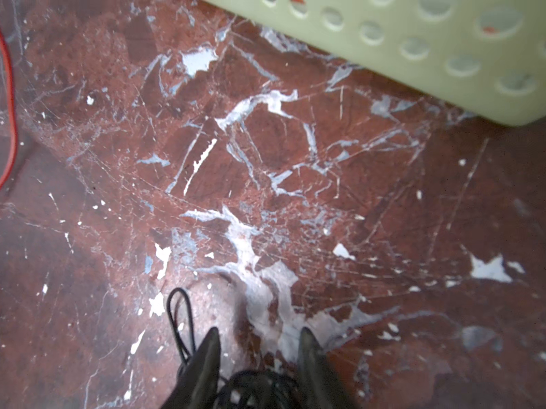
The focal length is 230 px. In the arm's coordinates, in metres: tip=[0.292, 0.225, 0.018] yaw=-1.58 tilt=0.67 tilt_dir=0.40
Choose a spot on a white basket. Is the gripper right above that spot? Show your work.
White basket: pixel (500, 57)
Spot straight below the gripper: (260, 329)
Error right in the picture: about 0.077 m
Error up in the picture: about 0.083 m
Picture right, in the arm's axes = (cos(yaw), sin(yaw)) = (cos(-1.58), sin(-1.58)) = (-0.009, -1.000)
Picture up, in the arm's axes = (-sin(yaw), cos(yaw)) = (1.000, -0.009)
Move = error right * picture right + error up * picture up = 0.077 * (-0.009, -1.000) + 0.083 * (1.000, -0.009) = (0.082, -0.078) m
Goal = tip + move = (0.292, 0.225) + (0.082, -0.078) = (0.374, 0.147) m
Length of the move = sqrt(0.082^2 + (-0.078)^2) = 0.113 m
Lined up (within 0.02 m)? 0.113 >= 0.02, so no
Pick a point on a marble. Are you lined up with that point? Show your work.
Marble: pixel (229, 166)
Spot straight below the gripper: (260, 329)
Error right in the picture: about -0.015 m
Error up in the picture: about 0.072 m
Picture right, in the arm's axes = (cos(yaw), sin(yaw)) = (cos(-1.58), sin(-1.58)) = (-0.009, -1.000)
Picture up, in the arm's axes = (-sin(yaw), cos(yaw)) = (1.000, -0.009)
Move = error right * picture right + error up * picture up = -0.015 * (-0.009, -1.000) + 0.072 * (1.000, -0.009) = (0.072, 0.014) m
Goal = tip + move = (0.292, 0.225) + (0.072, 0.014) = (0.364, 0.239) m
Length of the move = sqrt(0.072^2 + 0.014^2) = 0.073 m
Lined up (within 0.02 m)? 0.073 >= 0.02, so no
